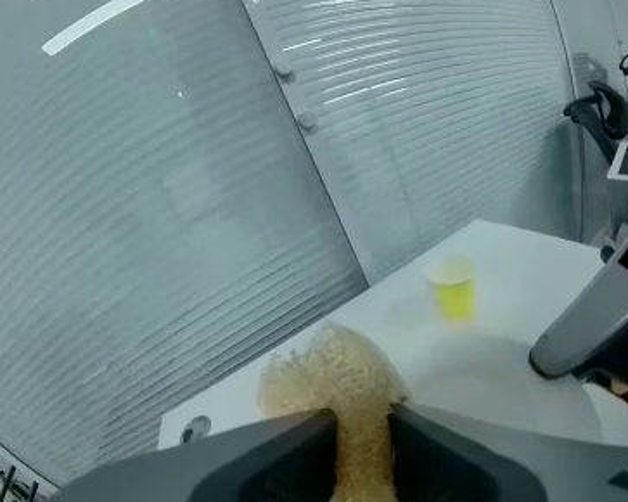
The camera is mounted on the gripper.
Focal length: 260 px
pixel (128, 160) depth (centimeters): 38.8
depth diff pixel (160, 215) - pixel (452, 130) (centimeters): -13.1
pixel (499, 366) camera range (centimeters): 23.8
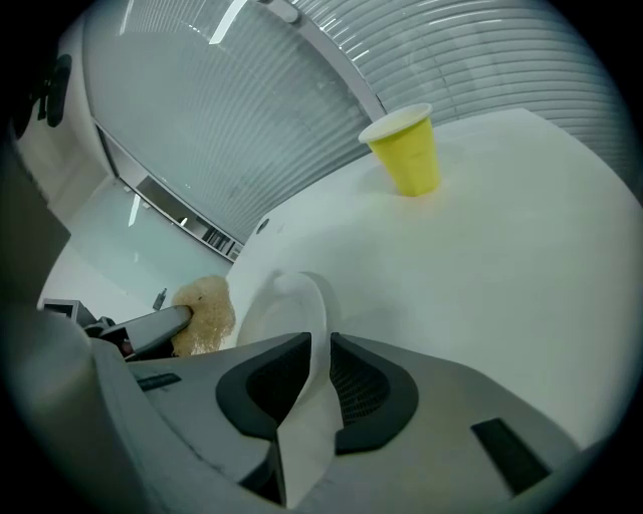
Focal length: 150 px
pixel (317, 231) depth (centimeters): 23.6
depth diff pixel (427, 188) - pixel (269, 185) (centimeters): -39.7
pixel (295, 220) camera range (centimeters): 32.3
